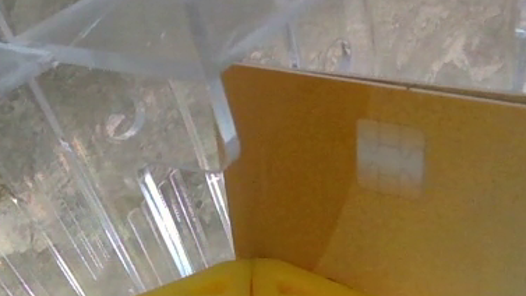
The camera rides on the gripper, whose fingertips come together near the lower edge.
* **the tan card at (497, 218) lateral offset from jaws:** Right by 3 centimetres
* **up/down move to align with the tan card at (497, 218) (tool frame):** Up by 3 centimetres
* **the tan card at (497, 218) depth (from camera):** 6 centimetres
